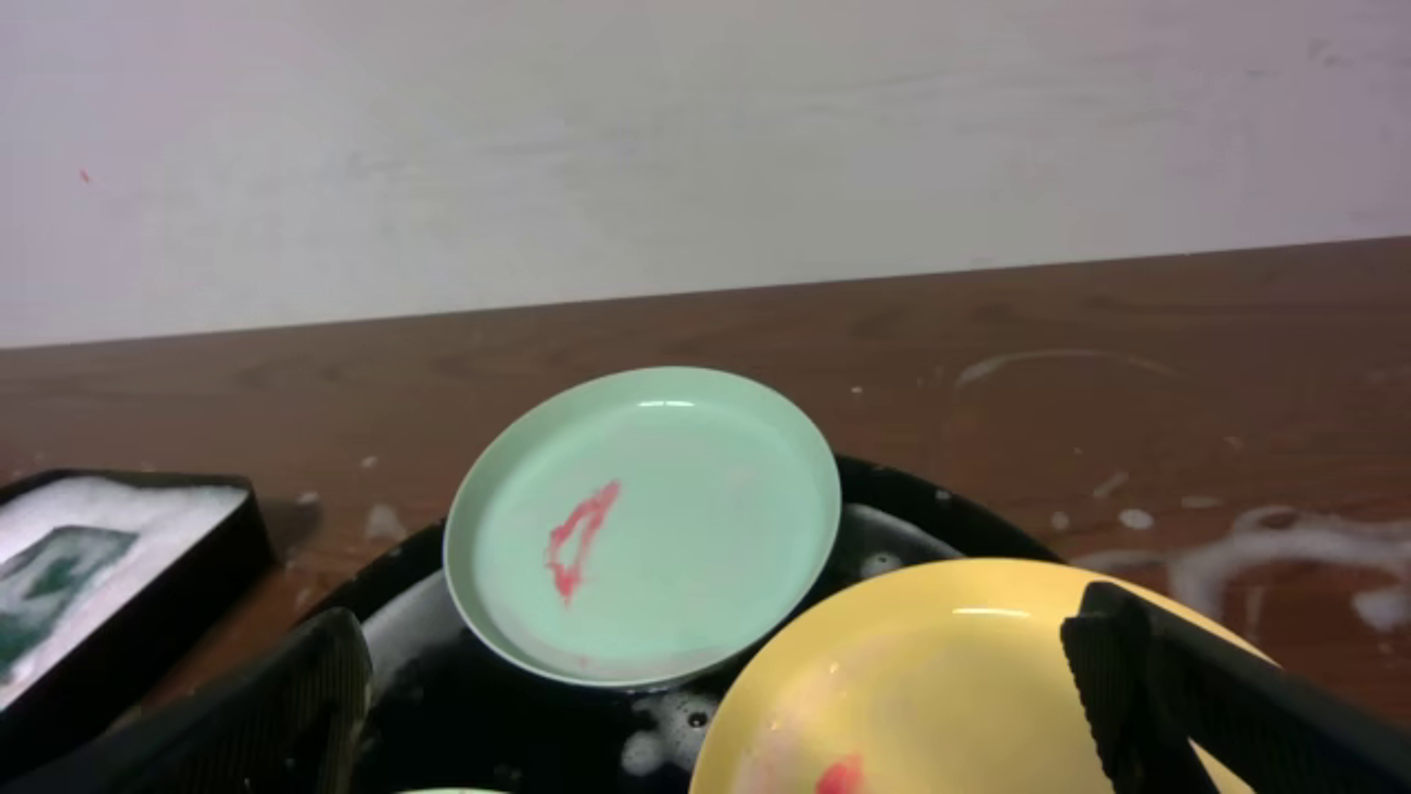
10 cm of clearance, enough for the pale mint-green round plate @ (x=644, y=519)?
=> no
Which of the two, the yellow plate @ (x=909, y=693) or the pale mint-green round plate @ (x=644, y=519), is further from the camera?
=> the pale mint-green round plate
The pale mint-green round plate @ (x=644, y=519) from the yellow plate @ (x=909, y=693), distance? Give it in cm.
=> 14.6 cm
